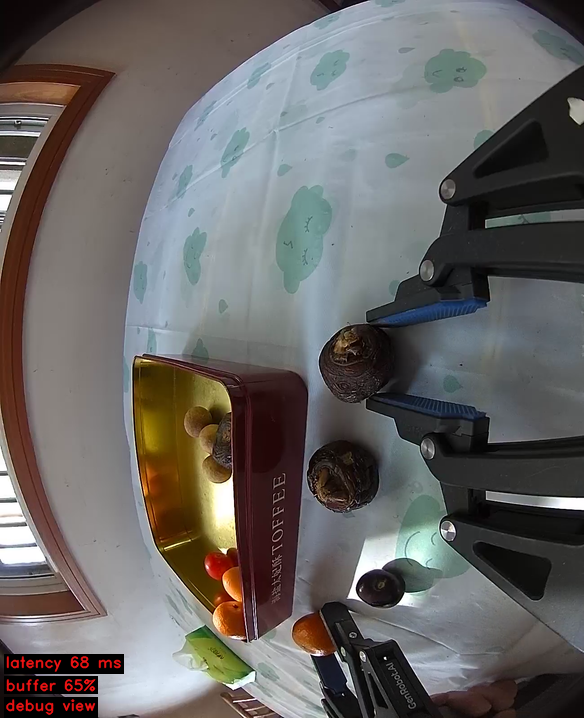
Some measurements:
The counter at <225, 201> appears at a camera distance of 21.8 centimetres.
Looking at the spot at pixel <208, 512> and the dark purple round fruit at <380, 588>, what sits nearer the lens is the dark purple round fruit at <380, 588>.
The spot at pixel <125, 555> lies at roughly 51.3 centimetres from the camera.
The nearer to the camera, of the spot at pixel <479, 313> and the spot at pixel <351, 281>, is the spot at pixel <479, 313>.
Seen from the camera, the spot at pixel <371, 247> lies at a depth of 13.1 centimetres.
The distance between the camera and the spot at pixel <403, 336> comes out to 12.2 centimetres.
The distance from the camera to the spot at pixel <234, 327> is 20.1 centimetres.
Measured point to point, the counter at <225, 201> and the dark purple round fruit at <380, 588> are 31.1 centimetres apart.
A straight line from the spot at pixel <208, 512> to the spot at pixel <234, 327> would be 18.8 centimetres long.
